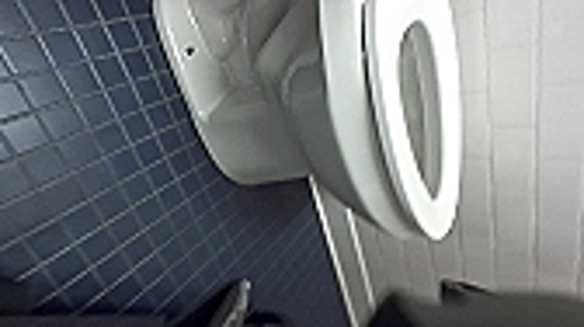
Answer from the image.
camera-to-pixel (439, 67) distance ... 0.537 meters
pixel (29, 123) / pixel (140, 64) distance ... 0.213 meters
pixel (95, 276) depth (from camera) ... 0.535 meters
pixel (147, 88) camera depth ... 0.607 meters
